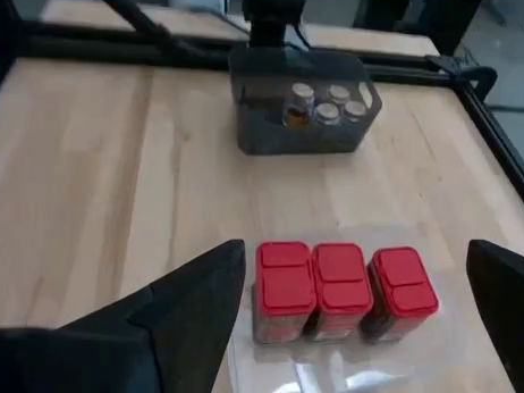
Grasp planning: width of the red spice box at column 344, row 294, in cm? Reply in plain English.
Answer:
4.7 cm wide.
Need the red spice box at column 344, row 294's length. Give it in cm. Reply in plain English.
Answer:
Around 9.0 cm long.
